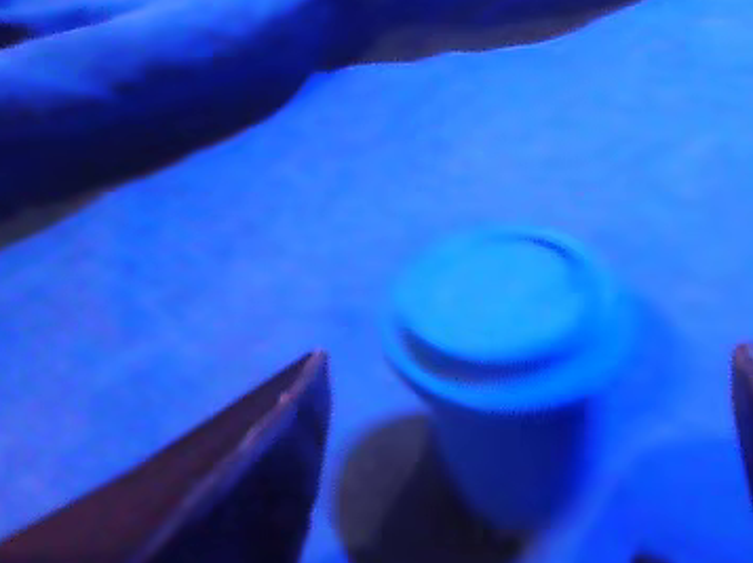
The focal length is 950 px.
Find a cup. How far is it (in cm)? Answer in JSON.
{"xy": [509, 321], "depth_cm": 13.5}
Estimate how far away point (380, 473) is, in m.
0.161
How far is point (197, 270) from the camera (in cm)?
20.1
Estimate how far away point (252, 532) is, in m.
0.100
